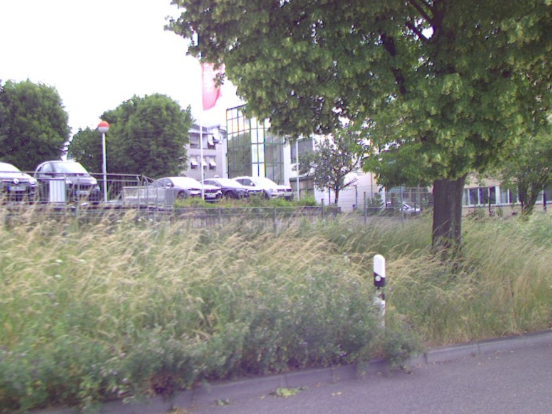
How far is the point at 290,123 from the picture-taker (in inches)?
368

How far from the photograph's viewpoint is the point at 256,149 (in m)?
66.2

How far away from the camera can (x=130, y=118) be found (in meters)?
52.1

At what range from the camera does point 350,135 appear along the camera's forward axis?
4000 cm

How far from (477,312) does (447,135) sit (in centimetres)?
230

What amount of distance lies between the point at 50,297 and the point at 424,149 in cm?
593

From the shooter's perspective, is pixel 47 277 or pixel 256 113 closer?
pixel 47 277

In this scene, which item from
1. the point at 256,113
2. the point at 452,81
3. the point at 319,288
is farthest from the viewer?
the point at 256,113

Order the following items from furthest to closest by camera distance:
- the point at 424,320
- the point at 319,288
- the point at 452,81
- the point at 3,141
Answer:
the point at 3,141, the point at 452,81, the point at 424,320, the point at 319,288

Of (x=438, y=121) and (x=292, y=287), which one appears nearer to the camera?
(x=292, y=287)

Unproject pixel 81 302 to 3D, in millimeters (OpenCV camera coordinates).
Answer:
(-1571, 739, 4860)

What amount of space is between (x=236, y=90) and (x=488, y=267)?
5.02 metres

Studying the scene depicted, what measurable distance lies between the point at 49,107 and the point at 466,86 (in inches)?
2199

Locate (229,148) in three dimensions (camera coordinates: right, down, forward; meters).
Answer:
(-5.23, -6.18, 68.75)

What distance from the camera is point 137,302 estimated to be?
5367mm

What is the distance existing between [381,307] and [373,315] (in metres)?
0.13

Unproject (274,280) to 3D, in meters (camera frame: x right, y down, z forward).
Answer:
(-0.02, 0.74, 6.55)

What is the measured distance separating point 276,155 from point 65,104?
74.0 ft

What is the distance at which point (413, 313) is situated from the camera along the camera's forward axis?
757 centimetres

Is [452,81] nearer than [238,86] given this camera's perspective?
Yes

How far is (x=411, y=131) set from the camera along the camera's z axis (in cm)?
879

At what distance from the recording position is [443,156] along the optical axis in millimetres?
8524

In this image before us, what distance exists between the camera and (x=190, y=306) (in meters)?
6.23
